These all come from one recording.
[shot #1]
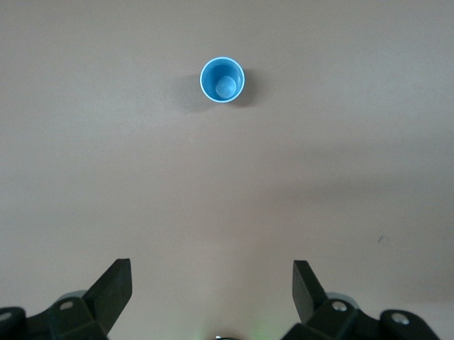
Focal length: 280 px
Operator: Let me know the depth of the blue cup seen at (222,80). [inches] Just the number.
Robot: 22.6
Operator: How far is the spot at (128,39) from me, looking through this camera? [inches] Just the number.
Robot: 22.5
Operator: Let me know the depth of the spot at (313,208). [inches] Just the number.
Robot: 24.5
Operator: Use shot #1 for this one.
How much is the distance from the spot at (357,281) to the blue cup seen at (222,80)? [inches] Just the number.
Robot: 22.1
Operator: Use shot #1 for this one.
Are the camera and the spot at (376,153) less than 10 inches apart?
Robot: no
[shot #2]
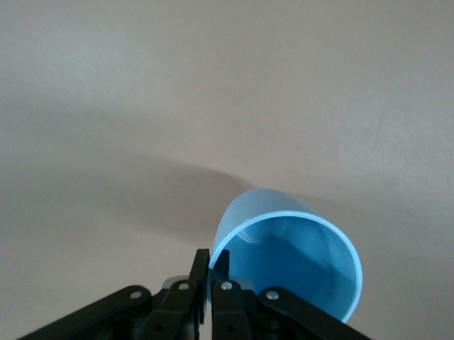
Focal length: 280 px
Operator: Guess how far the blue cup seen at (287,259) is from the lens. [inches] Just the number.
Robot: 8.3
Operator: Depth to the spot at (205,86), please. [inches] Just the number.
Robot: 10.1
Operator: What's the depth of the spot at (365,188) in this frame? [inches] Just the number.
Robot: 10.5
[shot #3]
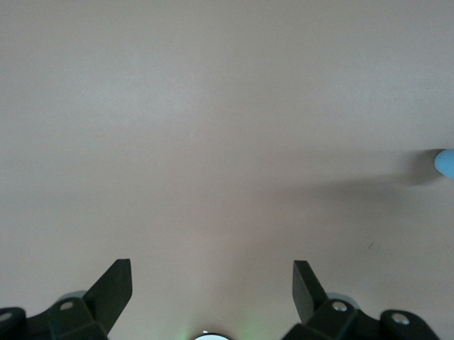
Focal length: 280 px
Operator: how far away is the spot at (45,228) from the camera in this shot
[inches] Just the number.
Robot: 25.6
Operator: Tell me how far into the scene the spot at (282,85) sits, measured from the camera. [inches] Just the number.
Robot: 22.8
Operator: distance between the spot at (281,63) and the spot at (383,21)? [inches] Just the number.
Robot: 8.7
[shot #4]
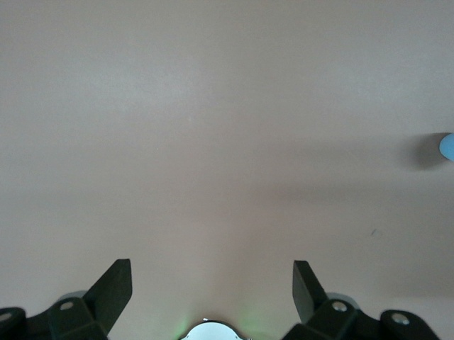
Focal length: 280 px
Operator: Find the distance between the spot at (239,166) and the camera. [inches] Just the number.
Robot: 24.0
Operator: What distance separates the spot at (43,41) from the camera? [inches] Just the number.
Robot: 22.2
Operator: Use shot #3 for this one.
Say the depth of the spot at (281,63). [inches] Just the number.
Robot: 22.5
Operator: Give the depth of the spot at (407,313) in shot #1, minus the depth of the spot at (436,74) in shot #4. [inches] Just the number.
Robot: -18.1
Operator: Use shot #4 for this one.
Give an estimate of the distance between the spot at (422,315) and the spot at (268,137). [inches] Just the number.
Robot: 23.0
